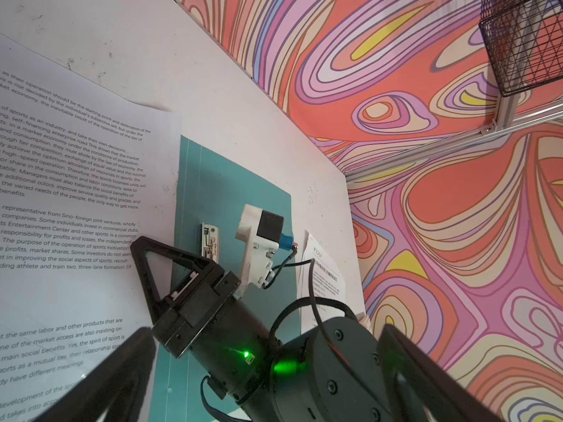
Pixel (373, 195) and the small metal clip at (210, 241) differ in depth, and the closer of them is the small metal clip at (210, 241).
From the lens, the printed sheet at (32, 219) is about 6.6 inches away.
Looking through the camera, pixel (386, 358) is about 3.7 inches away.
